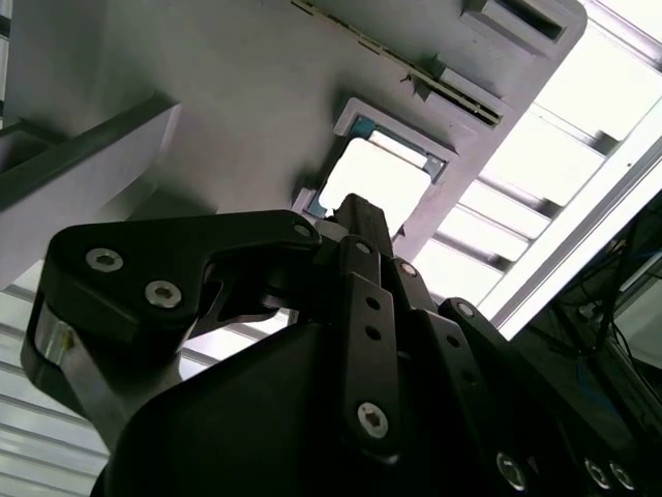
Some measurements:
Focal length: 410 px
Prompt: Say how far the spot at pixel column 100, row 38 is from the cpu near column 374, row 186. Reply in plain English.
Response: About 5.4 inches apart.

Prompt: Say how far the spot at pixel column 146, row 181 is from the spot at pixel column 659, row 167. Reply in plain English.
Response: About 10.2 inches apart.

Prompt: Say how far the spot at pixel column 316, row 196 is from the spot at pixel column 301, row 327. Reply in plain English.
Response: About 4.6 inches apart.

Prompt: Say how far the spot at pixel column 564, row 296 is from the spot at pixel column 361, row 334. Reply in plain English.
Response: About 52.5 inches apart.

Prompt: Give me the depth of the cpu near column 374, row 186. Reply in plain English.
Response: Its depth is about 7.5 inches.

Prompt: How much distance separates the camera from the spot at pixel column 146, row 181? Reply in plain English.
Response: I'd estimate 8.3 inches.

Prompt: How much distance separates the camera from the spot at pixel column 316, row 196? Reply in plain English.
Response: 7.8 inches, roughly.

